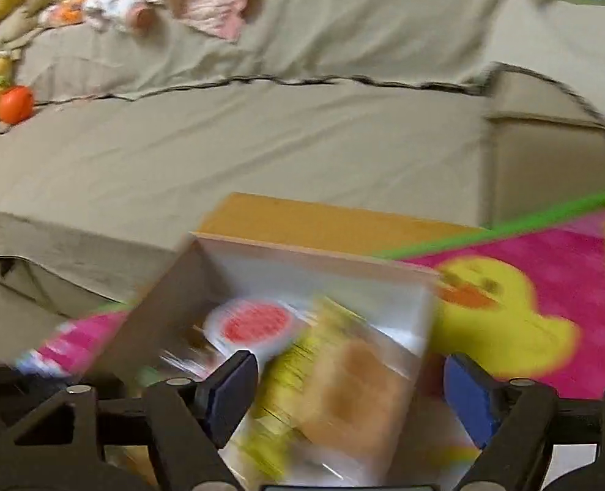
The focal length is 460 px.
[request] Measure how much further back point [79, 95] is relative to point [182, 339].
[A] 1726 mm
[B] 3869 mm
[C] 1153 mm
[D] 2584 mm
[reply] [C]
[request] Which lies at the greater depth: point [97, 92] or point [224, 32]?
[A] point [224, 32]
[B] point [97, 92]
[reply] [B]
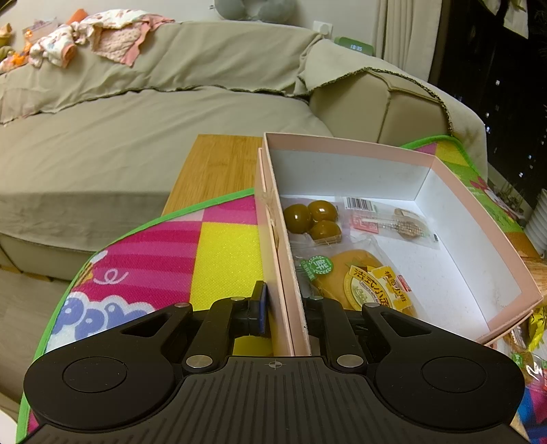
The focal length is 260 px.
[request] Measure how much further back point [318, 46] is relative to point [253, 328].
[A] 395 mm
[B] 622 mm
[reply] [B]
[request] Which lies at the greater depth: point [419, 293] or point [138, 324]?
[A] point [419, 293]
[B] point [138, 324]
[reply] [A]
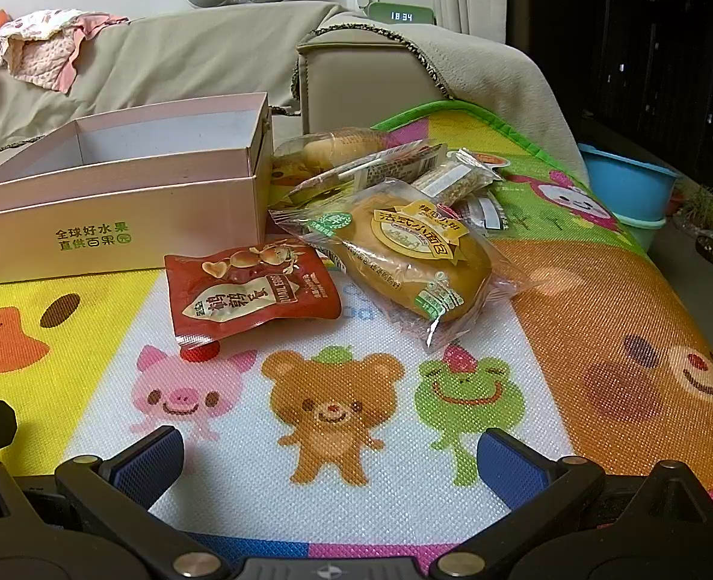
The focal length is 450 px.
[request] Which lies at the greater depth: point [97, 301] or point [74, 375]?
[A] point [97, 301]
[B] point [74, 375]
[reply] [A]
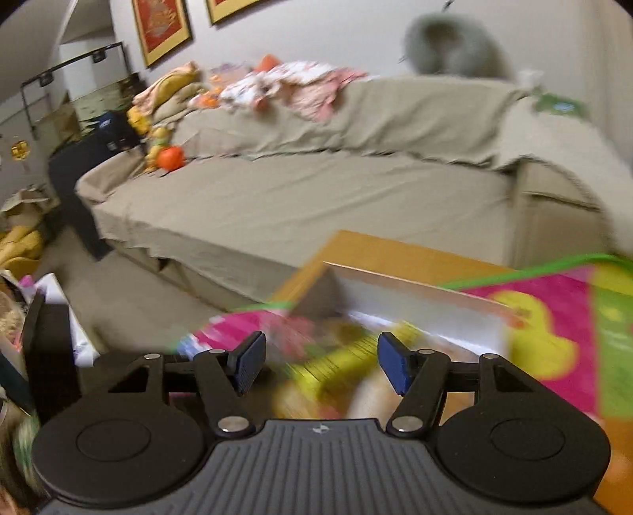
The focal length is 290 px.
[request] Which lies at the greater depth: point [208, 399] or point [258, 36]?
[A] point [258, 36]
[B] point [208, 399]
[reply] [A]
